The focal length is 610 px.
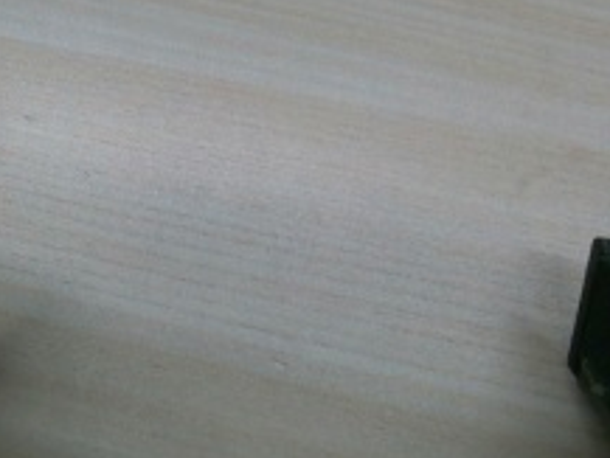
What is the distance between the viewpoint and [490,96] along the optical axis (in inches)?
4.94

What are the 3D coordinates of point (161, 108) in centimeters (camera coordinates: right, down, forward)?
(-2.8, -2.3, 11.6)

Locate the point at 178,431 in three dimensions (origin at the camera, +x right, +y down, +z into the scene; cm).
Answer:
(-1.9, 3.0, 9.1)

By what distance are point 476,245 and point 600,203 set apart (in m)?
0.025

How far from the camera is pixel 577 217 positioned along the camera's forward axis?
0.379ft

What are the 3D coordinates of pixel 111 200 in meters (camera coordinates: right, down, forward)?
(-0.035, -0.005, 0.106)

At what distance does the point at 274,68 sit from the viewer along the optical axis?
12.3 cm

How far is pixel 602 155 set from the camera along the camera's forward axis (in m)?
0.122

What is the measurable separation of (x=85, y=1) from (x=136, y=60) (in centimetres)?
2.1

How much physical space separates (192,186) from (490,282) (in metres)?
0.054

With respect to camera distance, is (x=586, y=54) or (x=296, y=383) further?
(x=586, y=54)

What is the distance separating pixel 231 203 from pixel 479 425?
0.174 ft

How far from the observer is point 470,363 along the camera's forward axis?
10.1cm

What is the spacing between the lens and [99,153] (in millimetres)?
110

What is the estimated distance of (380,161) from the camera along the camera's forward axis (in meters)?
0.116

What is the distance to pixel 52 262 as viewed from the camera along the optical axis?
3.91 inches

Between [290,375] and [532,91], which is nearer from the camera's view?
[290,375]

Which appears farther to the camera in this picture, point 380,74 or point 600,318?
point 380,74

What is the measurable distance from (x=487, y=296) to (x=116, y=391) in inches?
2.45

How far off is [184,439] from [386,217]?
51 mm

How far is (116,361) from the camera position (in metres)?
0.094
